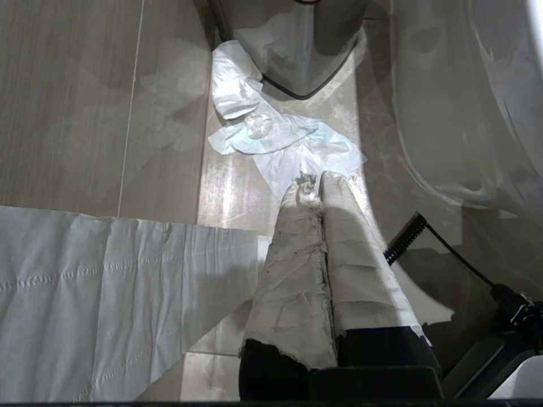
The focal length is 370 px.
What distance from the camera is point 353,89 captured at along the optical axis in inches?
25.74

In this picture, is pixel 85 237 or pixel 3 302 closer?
pixel 3 302

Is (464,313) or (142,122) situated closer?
(142,122)

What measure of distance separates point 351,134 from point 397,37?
187 millimetres

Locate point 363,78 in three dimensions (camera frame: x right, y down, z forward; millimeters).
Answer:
(166, -224, 657)

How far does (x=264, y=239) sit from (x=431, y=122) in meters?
0.318

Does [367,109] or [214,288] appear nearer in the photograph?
[214,288]

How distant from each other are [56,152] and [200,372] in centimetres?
49.6

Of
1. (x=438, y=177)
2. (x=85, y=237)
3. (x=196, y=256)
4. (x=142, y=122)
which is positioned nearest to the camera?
(x=85, y=237)

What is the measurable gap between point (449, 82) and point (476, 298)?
1.197ft

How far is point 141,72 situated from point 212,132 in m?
0.257

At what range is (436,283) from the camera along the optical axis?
1.990 feet

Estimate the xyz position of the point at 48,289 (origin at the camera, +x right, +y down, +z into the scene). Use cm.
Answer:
(-7.7, 2.9, 12.7)

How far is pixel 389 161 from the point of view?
637 mm

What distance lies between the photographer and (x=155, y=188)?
1.490ft

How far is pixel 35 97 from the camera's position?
24.6 cm

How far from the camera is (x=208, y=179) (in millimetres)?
644

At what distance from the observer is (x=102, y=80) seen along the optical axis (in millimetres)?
326

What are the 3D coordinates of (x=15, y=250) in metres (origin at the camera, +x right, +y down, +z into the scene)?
(-0.077, 0.014, 0.112)

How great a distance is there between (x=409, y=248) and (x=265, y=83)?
38.1 centimetres

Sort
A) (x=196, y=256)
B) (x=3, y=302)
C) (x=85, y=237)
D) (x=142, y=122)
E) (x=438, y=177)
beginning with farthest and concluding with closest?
(x=438, y=177)
(x=142, y=122)
(x=196, y=256)
(x=85, y=237)
(x=3, y=302)

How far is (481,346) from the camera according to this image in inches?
16.48

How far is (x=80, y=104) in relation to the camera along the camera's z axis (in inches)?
11.68
